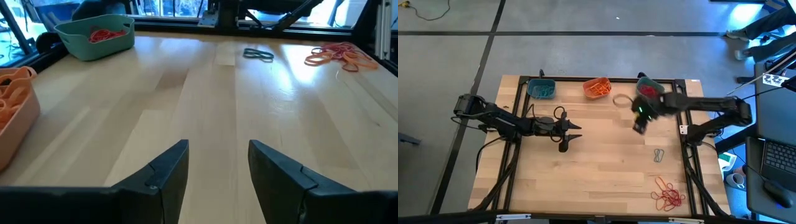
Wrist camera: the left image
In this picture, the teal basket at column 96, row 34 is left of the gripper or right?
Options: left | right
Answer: left
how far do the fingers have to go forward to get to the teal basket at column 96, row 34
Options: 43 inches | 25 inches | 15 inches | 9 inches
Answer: 15 inches
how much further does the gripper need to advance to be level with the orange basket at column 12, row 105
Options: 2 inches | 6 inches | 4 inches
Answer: 6 inches
